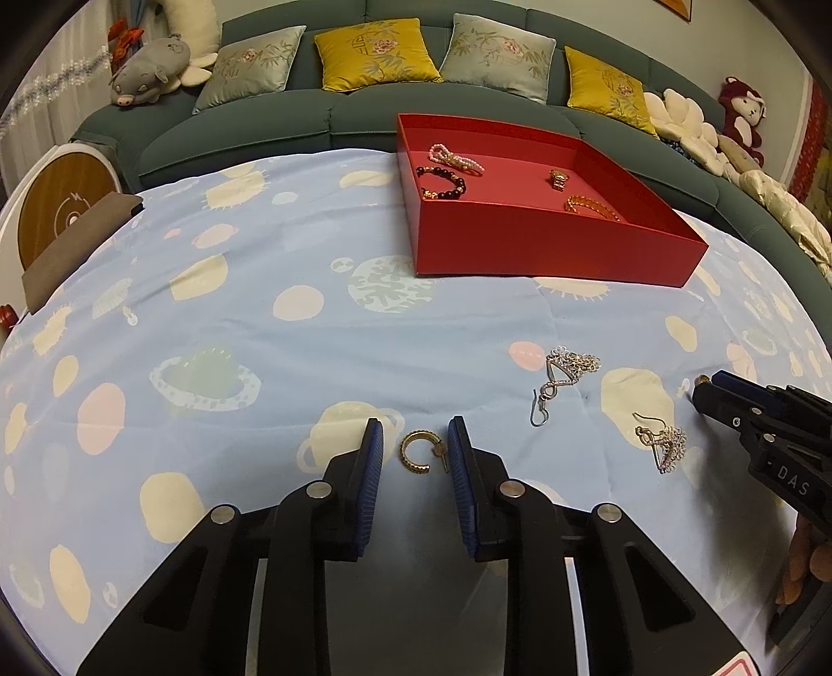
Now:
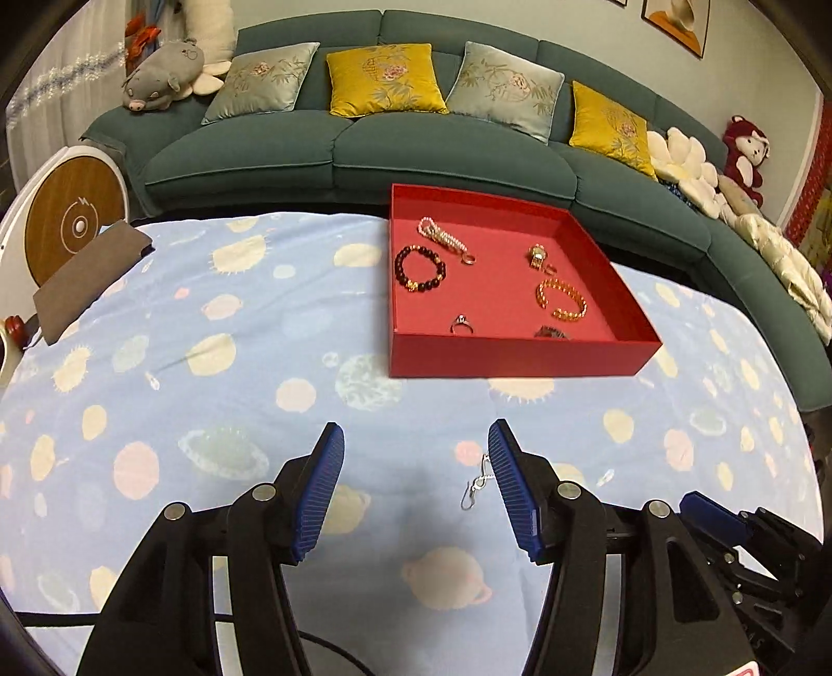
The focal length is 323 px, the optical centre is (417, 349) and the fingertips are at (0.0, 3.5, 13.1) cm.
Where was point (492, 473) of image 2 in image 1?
[565, 377]
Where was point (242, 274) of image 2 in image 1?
[237, 206]
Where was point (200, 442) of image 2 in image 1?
[176, 372]
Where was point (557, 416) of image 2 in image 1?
[619, 316]
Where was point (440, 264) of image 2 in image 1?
[458, 180]
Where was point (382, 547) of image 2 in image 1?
[427, 488]
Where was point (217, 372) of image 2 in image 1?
[204, 293]
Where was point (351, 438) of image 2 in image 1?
[371, 343]
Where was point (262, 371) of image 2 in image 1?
[258, 284]
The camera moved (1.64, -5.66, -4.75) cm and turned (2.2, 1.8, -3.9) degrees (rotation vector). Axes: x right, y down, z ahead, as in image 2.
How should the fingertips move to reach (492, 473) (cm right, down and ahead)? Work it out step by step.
Same point in image 1: (565, 377)
Lens distortion: too large to triangulate
Depth: about 19.8 cm
Right of the camera: about 4.9 cm
Down from the camera: about 8.2 cm
From the fingertips = (right, down, depth) - fingertips = (4.9, 8.2, 19.8) - (0.0, 3.5, 13.1) = (4.9, 4.7, 6.7) cm
Would the fingertips close on that exact spot? no
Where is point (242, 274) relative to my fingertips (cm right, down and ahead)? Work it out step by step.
Same point in image 1: (237, 206)
Lens distortion: too large to triangulate
Depth: about 29.0 cm
Right of the camera: about -18.1 cm
Down from the camera: about -7.7 cm
From the fingertips = (right, down, depth) - fingertips = (-18.1, -7.7, 29.0) - (0.0, 3.5, 13.1) = (-18.1, -11.2, 15.9) cm
Would the fingertips close on that exact spot? no
